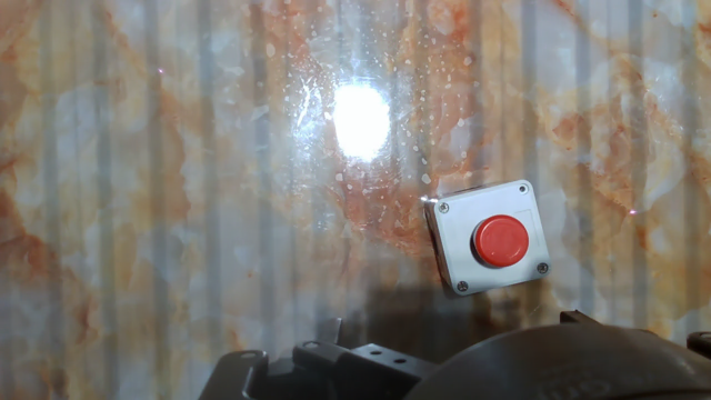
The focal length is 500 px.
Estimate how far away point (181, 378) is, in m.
0.43
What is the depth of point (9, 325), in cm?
42.7
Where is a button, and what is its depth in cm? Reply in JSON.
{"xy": [500, 233], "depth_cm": 33.6}
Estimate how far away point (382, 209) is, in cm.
43.0
